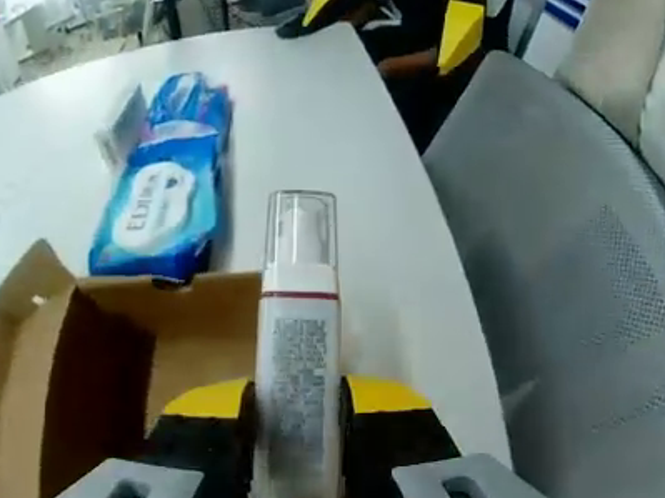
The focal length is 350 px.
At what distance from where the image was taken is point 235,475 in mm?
64

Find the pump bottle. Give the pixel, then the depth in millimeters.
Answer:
(297, 350), 108 millimeters

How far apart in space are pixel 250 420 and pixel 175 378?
17.8cm

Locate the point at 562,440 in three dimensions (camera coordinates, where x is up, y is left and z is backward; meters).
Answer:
(-0.148, -0.179, -0.197)

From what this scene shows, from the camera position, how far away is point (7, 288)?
0.661 feet

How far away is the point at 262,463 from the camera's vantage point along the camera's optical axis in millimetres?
94

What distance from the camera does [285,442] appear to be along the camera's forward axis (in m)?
0.096

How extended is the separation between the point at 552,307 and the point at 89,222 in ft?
1.553

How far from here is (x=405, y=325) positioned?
0.276m

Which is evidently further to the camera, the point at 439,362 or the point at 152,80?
the point at 152,80

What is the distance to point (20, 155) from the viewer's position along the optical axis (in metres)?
0.406

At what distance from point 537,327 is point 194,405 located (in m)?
0.283

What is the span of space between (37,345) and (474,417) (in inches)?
12.81

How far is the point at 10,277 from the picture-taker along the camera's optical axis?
19.2 centimetres

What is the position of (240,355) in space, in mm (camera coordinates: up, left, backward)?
(-82, 68, -253)

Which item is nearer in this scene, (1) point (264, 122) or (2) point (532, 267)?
(2) point (532, 267)

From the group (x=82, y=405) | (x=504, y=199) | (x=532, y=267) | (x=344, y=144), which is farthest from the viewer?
(x=344, y=144)

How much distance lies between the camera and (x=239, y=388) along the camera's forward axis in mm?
101
